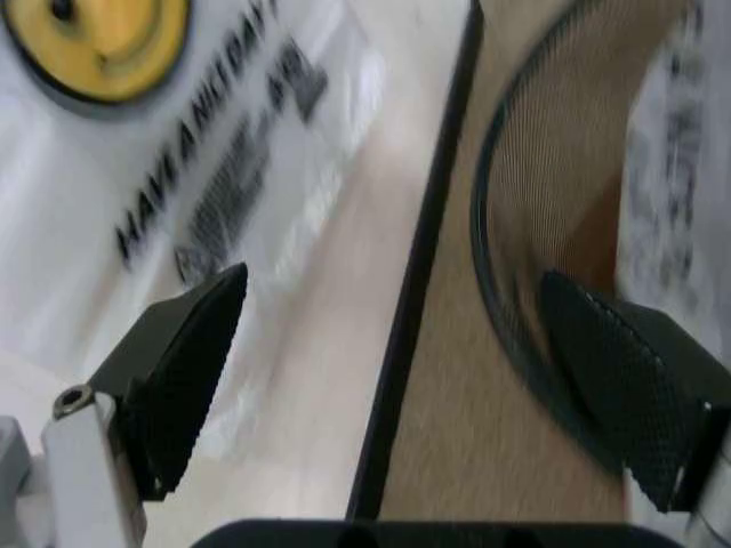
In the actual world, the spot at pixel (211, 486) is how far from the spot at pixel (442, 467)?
About 24.8 centimetres
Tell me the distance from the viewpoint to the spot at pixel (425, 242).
About 52.3 centimetres
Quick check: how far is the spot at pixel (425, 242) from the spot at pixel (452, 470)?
About 22.8 centimetres
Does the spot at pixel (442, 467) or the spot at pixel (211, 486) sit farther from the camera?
The spot at pixel (442, 467)
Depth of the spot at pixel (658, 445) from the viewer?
About 7.8 centimetres
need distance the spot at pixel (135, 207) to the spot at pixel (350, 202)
About 23.3 centimetres
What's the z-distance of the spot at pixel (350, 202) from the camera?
About 42.1 centimetres
